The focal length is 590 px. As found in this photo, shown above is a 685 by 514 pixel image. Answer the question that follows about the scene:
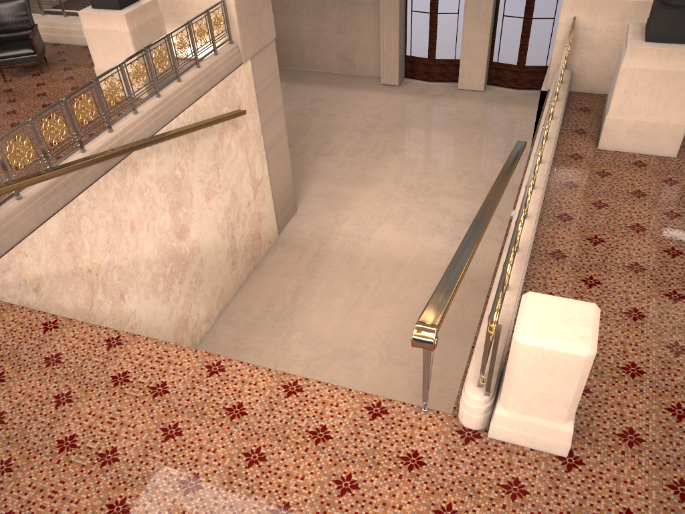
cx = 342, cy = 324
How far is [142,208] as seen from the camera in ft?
21.7

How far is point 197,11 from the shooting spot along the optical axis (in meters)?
7.73

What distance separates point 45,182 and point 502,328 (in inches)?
169

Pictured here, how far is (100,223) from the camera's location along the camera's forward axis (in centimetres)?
604

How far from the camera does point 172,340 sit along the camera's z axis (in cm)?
772

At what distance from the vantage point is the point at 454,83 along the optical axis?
1440cm

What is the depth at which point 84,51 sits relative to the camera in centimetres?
870

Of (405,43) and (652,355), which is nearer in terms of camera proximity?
(652,355)

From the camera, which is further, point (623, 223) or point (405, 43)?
point (405, 43)

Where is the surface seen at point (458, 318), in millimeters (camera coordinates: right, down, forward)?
(1663, -83, 8446)

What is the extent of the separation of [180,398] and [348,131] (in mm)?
10317

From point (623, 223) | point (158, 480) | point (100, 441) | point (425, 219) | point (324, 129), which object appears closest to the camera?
point (158, 480)

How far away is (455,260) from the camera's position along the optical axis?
3729mm

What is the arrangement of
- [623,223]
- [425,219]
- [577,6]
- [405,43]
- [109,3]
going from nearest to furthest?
[623,223], [577,6], [109,3], [425,219], [405,43]

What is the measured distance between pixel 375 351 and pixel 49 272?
4.18 m

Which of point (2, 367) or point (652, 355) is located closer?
point (652, 355)

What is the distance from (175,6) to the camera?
778 centimetres

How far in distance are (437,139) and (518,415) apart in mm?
10197

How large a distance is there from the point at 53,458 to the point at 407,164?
9.59m

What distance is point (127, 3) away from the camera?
22.5 feet

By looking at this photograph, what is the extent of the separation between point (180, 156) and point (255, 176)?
6.42 ft

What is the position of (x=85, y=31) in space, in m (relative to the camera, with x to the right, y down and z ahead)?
(-3.03, -3.47, 6.96)

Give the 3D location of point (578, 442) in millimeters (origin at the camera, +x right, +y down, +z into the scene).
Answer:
(1349, 671, 3372)
